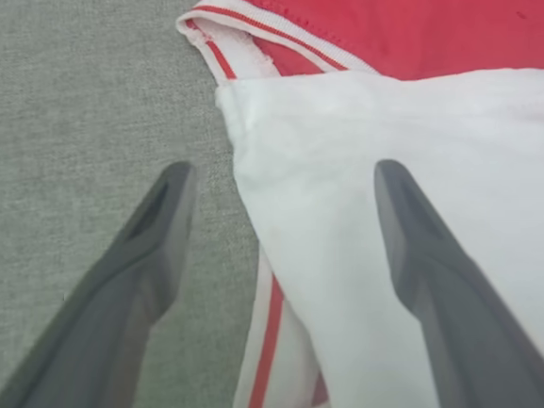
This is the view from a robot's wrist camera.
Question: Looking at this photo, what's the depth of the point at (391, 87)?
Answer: ~16 cm

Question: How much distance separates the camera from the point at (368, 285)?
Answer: ~13 cm

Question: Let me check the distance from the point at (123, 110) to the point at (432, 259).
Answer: ~13 cm

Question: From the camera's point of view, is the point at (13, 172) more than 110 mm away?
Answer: yes

